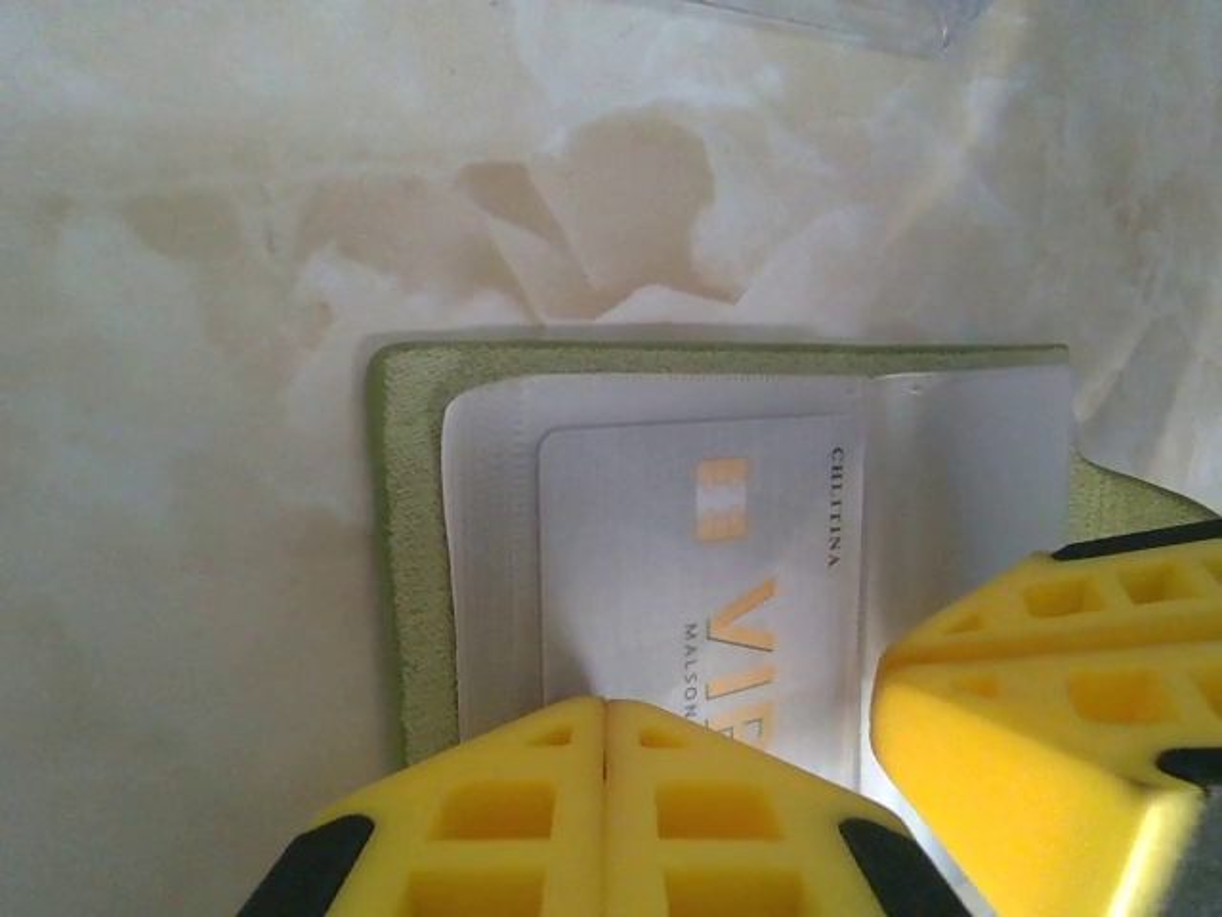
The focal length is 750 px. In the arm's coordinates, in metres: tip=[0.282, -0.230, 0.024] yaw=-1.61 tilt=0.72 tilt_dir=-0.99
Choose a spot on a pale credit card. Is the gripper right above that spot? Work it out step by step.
Pale credit card: pixel (667, 554)
Going straight down, the gripper lands at: (555, 709)
Error right in the image ≈ 0.014 m
Error up in the image ≈ 0.021 m
Image right, in the arm's axes = (cos(yaw), sin(yaw)) = (cos(-1.61), sin(-1.61)) = (-0.039, -0.999)
Image up, in the arm's axes = (-sin(yaw), cos(yaw)) = (0.999, -0.039)
Move = error right × image right + error up × image up = 0.014 × (-0.039, -0.999) + 0.021 × (0.999, -0.039) = (0.020, -0.015) m
Target = tip + move = (0.282, -0.230) + (0.020, -0.015) = (0.302, -0.245) m
Distance to move = √(0.020² + (-0.015)²) = 0.025 m
Lined up (within 0.02 m)? 0.025 ≥ 0.02, so no
